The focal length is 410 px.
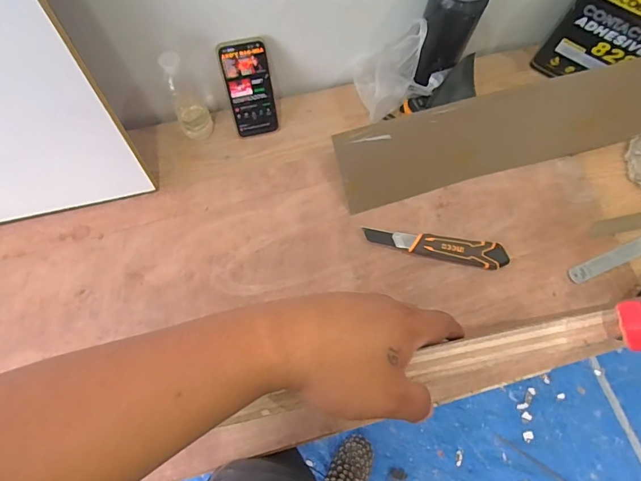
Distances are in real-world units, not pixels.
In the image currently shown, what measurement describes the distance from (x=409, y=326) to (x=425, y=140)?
52.4 centimetres

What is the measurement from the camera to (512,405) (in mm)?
1216

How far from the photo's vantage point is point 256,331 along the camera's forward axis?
0.22 m

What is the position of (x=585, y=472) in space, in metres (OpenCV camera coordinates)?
(0.746, 0.653, 1.160)

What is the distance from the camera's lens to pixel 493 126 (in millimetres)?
726

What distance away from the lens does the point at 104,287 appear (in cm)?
66.8

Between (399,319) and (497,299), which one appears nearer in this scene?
(399,319)

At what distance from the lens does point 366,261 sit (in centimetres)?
69.3

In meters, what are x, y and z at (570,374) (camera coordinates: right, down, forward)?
(0.753, 0.404, 1.243)

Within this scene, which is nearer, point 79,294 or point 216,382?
point 216,382

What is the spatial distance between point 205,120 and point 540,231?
0.63 meters

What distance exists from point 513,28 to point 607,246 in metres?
0.43

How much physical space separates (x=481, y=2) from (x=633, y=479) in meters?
1.34

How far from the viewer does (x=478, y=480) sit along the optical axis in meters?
1.16

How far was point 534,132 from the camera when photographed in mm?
745

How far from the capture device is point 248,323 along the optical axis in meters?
0.23

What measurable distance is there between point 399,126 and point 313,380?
22.30 inches

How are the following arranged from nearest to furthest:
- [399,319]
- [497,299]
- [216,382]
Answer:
[216,382], [399,319], [497,299]

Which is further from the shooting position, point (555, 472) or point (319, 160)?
point (555, 472)

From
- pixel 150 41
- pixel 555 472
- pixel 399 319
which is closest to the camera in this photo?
pixel 399 319

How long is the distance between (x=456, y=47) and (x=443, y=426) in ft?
3.28

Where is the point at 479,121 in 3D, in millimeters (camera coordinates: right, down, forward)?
(276, -207, 716)

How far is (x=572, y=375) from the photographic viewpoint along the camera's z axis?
4.080 feet
